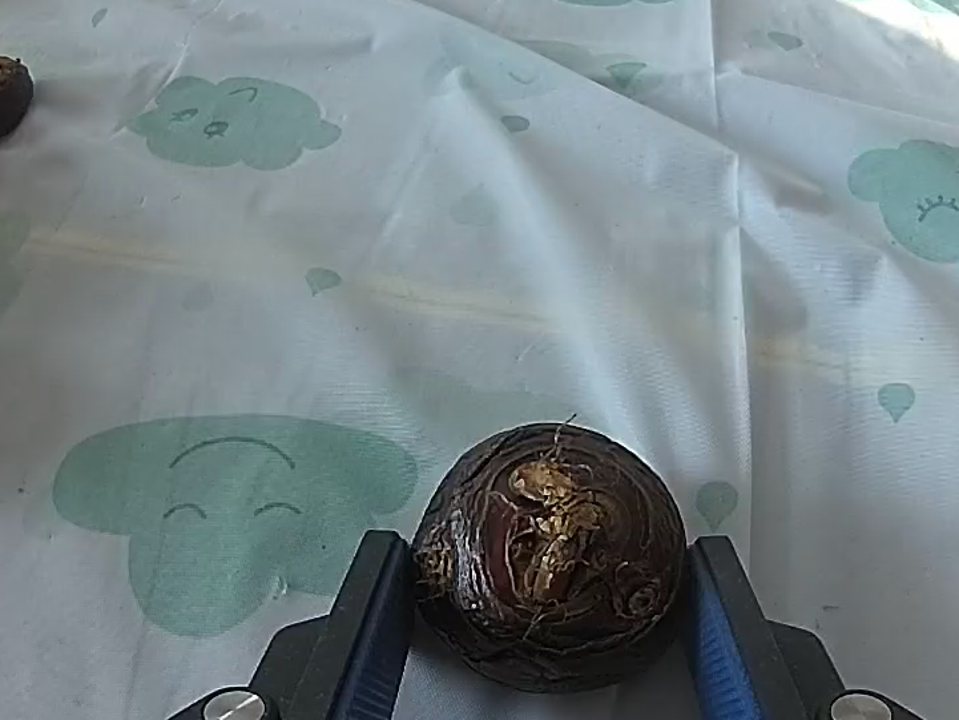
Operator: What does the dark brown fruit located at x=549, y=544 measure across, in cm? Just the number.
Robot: 3.8
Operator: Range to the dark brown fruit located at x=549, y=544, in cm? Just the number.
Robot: 10.5
